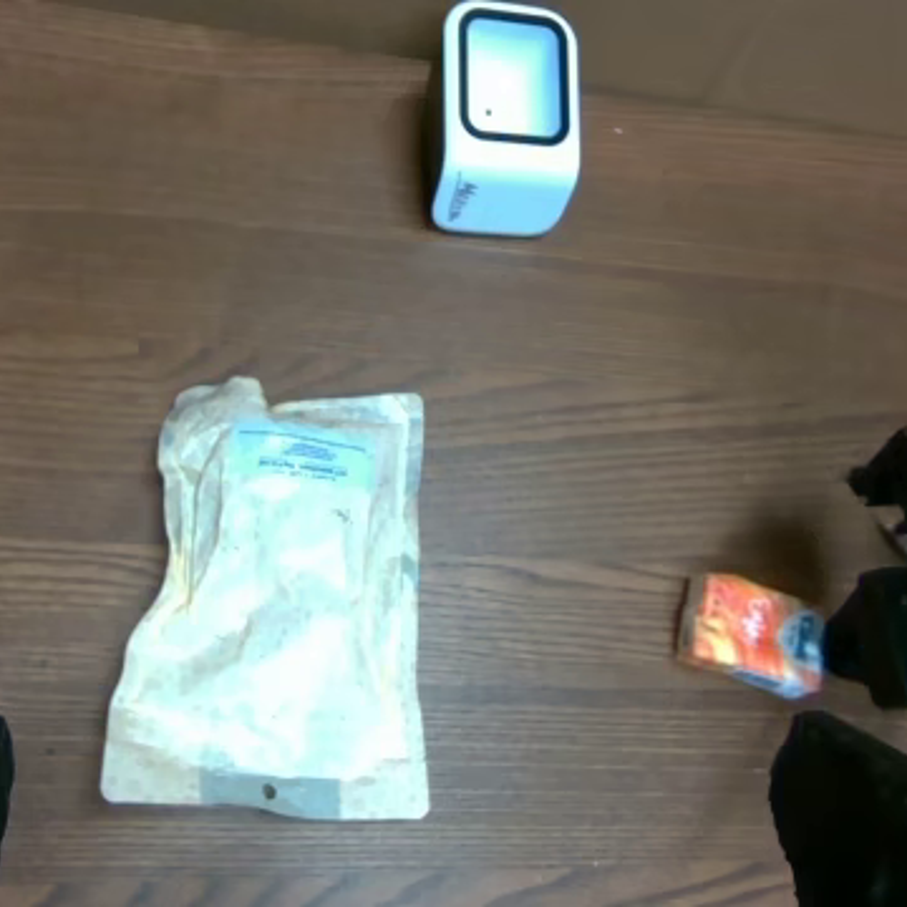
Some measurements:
### side-to-side offset of the pale pouch from fingertips
[mm] Tell me briefly.
About 57 mm to the left.

### Check whether the orange tissue pack lies right of the TCP.
yes

### How far ahead of the fingertips is the pale pouch, measured along the gripper's pointing direction, in mm? Tell me briefly.
Around 231 mm forward.

### From the fingertips, how far forward (along the gripper axis) is the orange tissue pack, in mm? Tell me briefly.
306 mm in the pointing direction.

